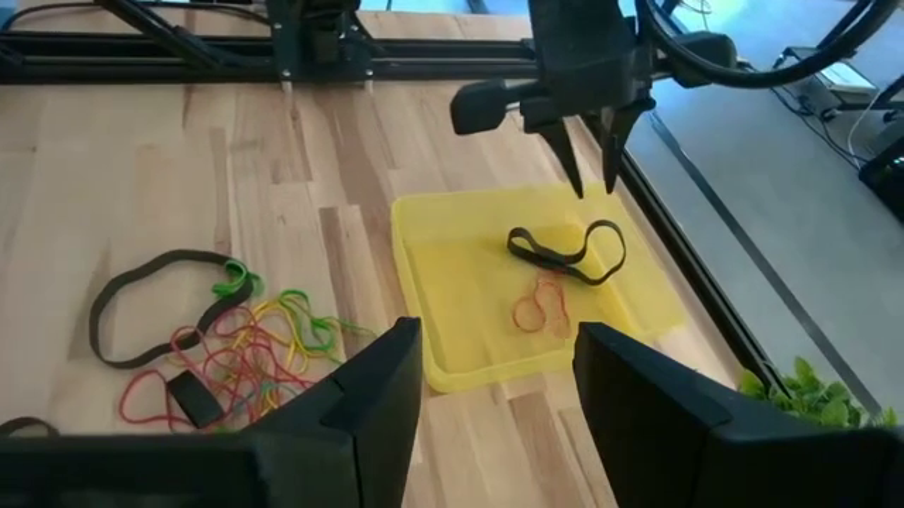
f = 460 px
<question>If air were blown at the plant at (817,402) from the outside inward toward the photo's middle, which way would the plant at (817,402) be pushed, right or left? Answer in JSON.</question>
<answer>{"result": "left"}</answer>
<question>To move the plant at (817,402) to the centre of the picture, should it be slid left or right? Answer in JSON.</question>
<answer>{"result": "left"}</answer>
